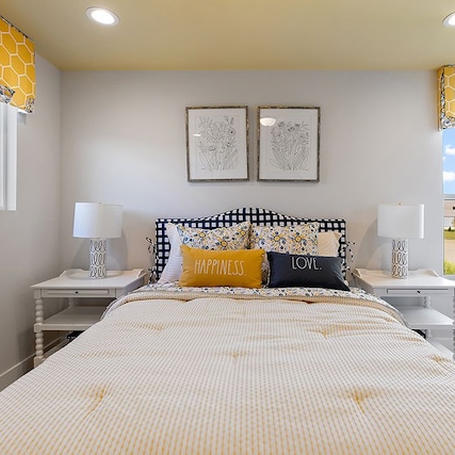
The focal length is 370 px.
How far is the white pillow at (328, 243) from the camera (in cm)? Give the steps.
Endpoints: (330, 231), (330, 256)
Real span ≈ 19.4 cm
Apparent span = 256 − 231 = 25 px
Distance = focal length × real span ÷ apparent span = 370 × 19.4 ÷ 25 = 287.1 cm
